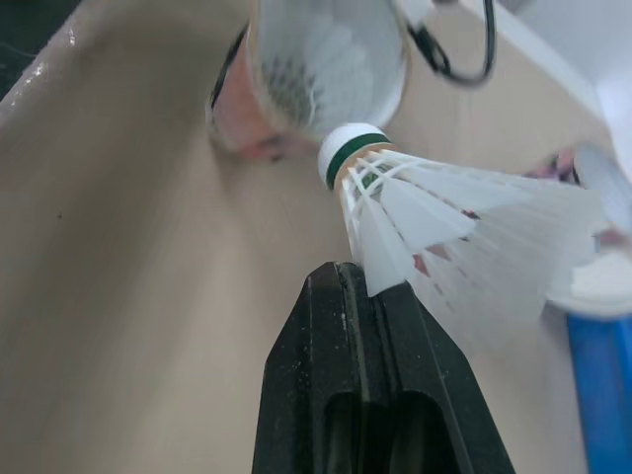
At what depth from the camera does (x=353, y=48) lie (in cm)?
17.6

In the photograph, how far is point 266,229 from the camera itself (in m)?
0.256

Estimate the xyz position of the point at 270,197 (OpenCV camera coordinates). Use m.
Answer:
(-0.033, -0.028, 0.267)

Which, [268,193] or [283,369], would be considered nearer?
[283,369]

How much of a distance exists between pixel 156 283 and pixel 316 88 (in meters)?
0.131

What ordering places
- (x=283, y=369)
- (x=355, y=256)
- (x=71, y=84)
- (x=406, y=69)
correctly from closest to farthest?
(x=283, y=369)
(x=355, y=256)
(x=406, y=69)
(x=71, y=84)

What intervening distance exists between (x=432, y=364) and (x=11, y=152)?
23.4 cm

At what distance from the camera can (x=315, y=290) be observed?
0.071 meters

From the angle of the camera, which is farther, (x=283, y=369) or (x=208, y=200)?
(x=208, y=200)

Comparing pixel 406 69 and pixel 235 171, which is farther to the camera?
pixel 235 171

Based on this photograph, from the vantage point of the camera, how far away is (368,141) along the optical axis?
0.109 meters

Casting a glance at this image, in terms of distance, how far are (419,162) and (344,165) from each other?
0.068ft

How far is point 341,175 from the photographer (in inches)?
4.34

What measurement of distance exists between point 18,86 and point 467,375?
26.9cm

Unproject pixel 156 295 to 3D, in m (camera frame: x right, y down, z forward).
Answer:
(-0.086, 0.031, 0.205)

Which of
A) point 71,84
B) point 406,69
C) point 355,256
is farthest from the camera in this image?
point 71,84

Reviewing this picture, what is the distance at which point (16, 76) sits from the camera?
21.6cm

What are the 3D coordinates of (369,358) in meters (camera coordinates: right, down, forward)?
(0.008, 0.019, 0.062)

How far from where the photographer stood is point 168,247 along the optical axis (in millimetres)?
218

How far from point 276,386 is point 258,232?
0.649 ft

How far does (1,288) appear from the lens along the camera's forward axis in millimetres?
172

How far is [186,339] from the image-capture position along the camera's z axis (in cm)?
20.3

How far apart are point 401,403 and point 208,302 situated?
6.97 inches
